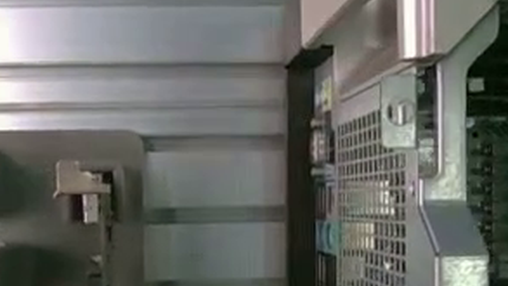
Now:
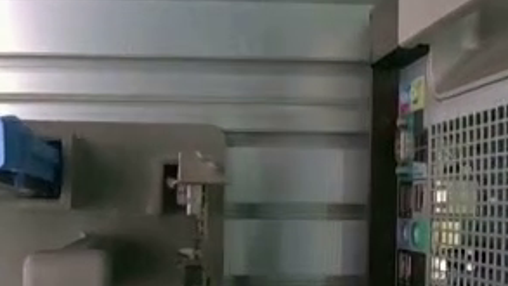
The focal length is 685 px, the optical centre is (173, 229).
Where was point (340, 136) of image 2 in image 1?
[261, 138]
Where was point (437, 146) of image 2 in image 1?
[342, 147]
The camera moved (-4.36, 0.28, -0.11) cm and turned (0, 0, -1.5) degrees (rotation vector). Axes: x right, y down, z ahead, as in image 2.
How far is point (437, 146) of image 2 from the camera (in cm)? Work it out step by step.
Match in image 1: (342, 147)
Lens distortion: small
Corrected for the turn = (342, 147) rotated by (0, 0, 1.5) degrees = (344, 151)
Shift in x = 344 − 437 = -93 px
Pixels from centre = 344 − 173 = 171 px
Depth = (focal length × move right − pixels from centre × move ahead) / shift = (685 × (-4.36) − 171 × (-0.11)) / (-93) = (-2986.6 − (-18.81)) / (-93) = -2967.79 / (-93) = 31.9 cm
